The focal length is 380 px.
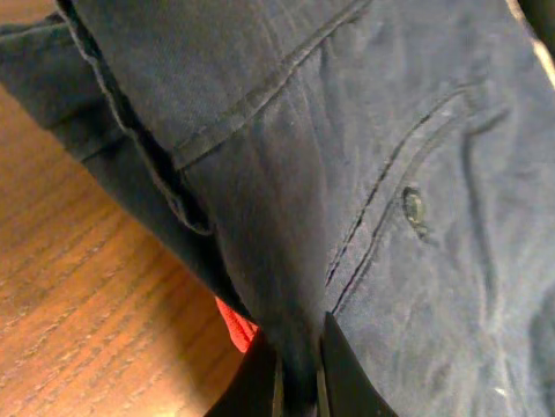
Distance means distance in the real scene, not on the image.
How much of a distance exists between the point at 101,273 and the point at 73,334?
0.072 feet

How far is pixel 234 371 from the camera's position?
0.16 metres

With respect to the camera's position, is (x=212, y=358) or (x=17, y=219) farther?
(x=212, y=358)

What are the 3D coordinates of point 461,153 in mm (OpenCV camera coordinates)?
(87, -26, 172)

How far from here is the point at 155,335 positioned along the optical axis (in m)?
0.15

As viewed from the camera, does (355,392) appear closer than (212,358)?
Yes

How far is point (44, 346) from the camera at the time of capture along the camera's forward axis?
0.13 metres

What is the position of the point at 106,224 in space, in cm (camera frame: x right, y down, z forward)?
(-6.3, 0.6, 14.3)

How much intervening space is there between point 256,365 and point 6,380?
0.341 ft

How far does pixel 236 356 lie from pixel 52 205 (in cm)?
9.1

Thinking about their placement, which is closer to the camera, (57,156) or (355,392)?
(355,392)

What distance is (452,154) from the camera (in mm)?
172

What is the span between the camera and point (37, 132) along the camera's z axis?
137 mm

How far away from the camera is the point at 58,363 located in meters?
0.13

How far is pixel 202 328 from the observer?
0.15 m

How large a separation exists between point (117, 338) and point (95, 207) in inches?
1.92

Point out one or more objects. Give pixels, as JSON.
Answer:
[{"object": "navy shorts", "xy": [416, 174]}]

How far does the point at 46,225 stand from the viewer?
135 mm
